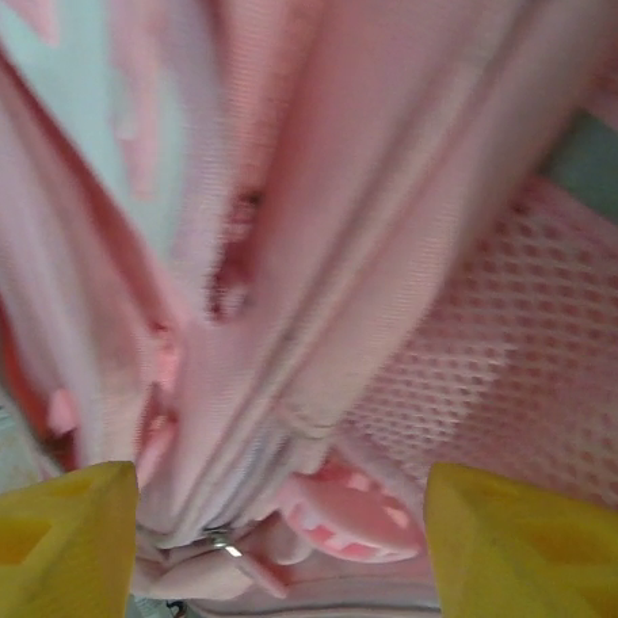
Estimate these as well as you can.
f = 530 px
Fingertips: closer than 10 cm to the bag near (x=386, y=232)? Yep.
